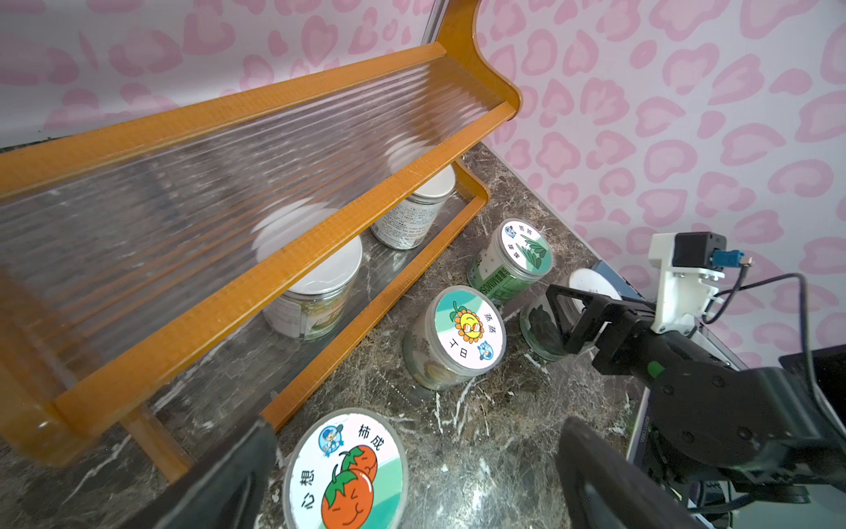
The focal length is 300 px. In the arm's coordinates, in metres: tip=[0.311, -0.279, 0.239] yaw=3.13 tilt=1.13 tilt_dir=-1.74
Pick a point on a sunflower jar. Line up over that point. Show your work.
Sunflower jar: at (454, 344)
Spot straight below the gripper: (348, 466)
Gap right in the picture ≈ 0.085 m
Gap up in the picture ≈ 0.091 m
Picture right, in the arm's axes = (cos(yaw), sin(yaw)) = (cos(3.13), sin(3.13)) = (-1.000, 0.012)
Picture up, in the arm's axes = (-sin(yaw), cos(yaw)) = (-0.012, -1.000)
Move = gap right · picture right + gap up · picture up = 0.085 · (-1.000, 0.012) + 0.091 · (-0.012, -1.000) = (-0.086, -0.090) m
New position = tip + move = (0.311, -0.279) + (-0.086, -0.090) = (0.225, -0.369) m
Length of the move = √((-0.086)² + (-0.090)²) = 0.124 m
Already lined up (within 0.02 m)? 0.124 ≥ 0.02, so no
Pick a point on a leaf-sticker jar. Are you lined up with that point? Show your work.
Leaf-sticker jar: at (515, 259)
Spot straight below the gripper: (348, 466)
Gap right in the picture ≈ 0.176 m
Gap up in the picture ≈ 0.201 m
Picture right, in the arm's axes = (cos(yaw), sin(yaw)) = (cos(3.13), sin(3.13)) = (-1.000, 0.012)
Picture up, in the arm's axes = (-sin(yaw), cos(yaw)) = (-0.012, -1.000)
Move = gap right · picture right + gap up · picture up = 0.176 · (-1.000, 0.012) + 0.201 · (-0.012, -1.000) = (-0.178, -0.199) m
New position = tip + move = (0.311, -0.279) + (-0.178, -0.199) = (0.133, -0.478) m
Length of the move = √((-0.178)² + (-0.199)²) = 0.267 m
Lined up (within 0.02 m)? 0.267 ≥ 0.02, so no
